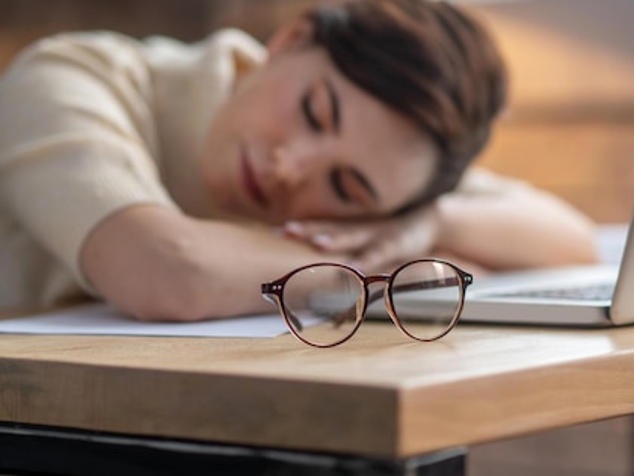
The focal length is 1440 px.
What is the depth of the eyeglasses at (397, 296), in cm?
91.0
